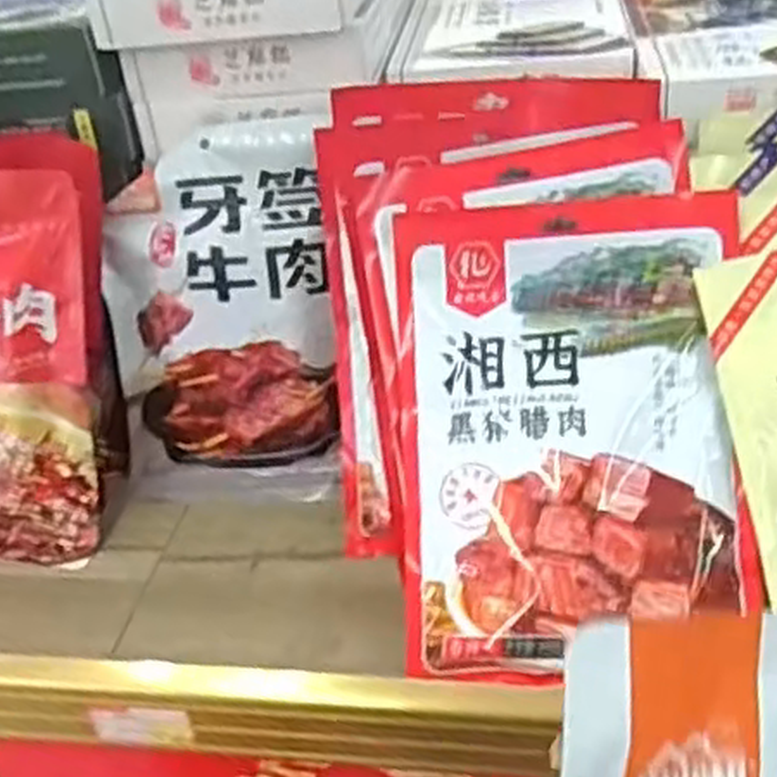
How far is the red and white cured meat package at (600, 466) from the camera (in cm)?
62.3
